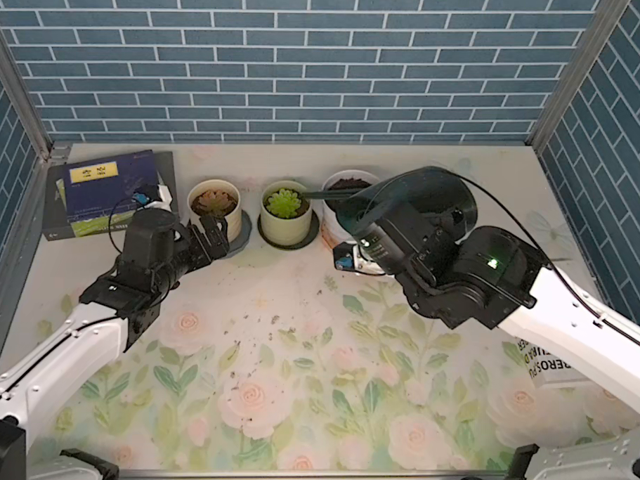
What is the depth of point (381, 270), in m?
0.539
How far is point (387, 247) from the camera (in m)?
0.523
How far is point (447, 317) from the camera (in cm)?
49.7
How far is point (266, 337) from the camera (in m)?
0.928
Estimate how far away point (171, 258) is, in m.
0.687
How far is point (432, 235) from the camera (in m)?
0.518
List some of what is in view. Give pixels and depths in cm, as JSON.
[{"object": "bright green succulent", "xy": [284, 202], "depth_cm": 100.3}, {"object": "blue grey pot saucer", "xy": [238, 244], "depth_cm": 104.3}, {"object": "dark blue Chinese book", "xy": [103, 185], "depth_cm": 105.3}, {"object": "cream ribbed plant pot", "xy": [234, 221], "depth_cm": 100.5}, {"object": "pink green succulent", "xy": [217, 202], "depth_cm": 101.3}]
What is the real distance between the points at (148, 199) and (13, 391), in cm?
34.3
